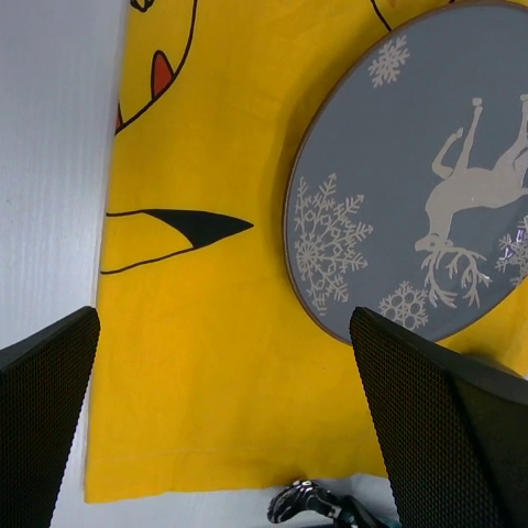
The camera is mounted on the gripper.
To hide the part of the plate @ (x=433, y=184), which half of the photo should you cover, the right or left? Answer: right
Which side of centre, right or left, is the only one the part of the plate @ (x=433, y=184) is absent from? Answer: left
